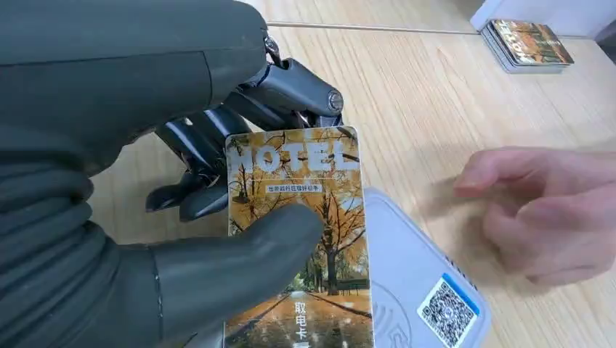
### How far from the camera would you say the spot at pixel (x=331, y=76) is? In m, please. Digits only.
0.229

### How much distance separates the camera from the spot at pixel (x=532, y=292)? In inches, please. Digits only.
7.6

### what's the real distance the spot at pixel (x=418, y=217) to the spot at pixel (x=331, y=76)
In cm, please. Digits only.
11.6

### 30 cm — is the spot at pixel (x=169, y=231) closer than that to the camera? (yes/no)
Yes

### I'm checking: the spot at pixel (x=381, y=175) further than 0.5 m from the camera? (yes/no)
No

